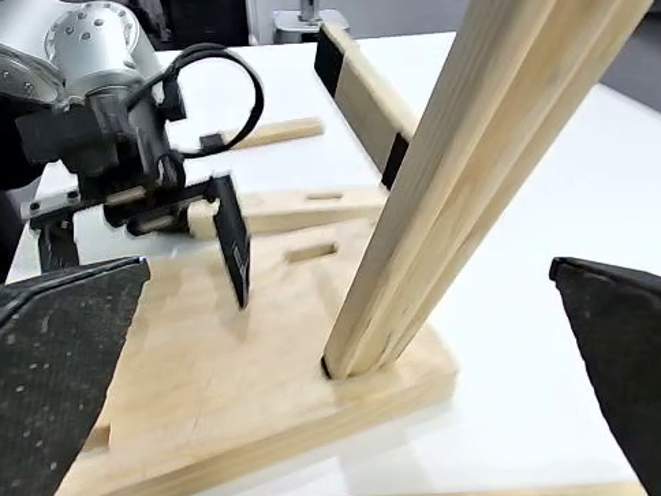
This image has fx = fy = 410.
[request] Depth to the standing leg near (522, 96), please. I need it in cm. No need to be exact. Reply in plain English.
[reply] The standing leg near (522, 96) lies at roughly 9 cm from the camera.
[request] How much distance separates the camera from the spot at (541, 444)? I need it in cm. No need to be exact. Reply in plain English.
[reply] The z-distance from the camera to the spot at (541, 444) is 21 cm.
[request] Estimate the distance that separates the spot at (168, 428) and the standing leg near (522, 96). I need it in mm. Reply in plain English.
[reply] A straight line from the spot at (168, 428) to the standing leg near (522, 96) would be 191 mm long.
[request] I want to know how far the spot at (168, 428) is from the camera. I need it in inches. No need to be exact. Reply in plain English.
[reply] The estimated depth of the spot at (168, 428) from the camera is 8 in.
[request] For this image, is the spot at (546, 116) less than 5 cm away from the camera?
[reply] No
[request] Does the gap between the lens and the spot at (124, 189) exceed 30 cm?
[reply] No
